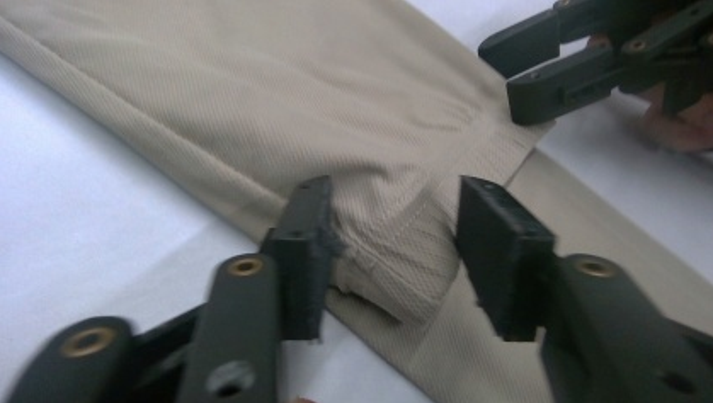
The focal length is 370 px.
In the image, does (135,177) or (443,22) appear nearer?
(135,177)

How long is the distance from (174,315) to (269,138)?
0.178 ft

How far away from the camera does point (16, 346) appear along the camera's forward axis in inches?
3.41

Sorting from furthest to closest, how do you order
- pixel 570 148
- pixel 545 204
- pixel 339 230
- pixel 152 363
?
pixel 570 148, pixel 545 204, pixel 339 230, pixel 152 363

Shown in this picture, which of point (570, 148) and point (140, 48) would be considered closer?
point (140, 48)

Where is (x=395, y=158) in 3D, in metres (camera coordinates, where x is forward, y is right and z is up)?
(0.124, 0.013, 0.014)

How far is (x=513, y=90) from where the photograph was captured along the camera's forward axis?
0.529 ft

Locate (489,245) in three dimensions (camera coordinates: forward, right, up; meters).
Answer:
(0.083, 0.030, -0.010)

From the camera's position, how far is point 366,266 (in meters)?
0.10

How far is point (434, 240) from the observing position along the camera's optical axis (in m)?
0.10

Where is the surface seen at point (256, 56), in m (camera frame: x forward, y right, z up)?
(0.148, -0.040, 0.058)

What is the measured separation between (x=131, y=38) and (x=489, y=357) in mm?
152

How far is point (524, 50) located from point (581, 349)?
17.9 cm

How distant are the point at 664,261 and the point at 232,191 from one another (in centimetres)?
18.8

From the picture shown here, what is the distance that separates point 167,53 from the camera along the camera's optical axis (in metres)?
0.13

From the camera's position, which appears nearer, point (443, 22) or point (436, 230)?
point (436, 230)

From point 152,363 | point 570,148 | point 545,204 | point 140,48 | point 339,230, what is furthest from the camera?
point 570,148

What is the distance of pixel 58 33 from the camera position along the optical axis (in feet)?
0.39

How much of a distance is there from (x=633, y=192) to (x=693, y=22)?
83 mm

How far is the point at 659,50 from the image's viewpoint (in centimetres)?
14.8

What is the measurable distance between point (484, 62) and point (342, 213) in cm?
13.5

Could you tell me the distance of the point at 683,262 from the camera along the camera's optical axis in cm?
17.0

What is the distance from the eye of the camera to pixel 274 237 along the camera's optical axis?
0.07 meters
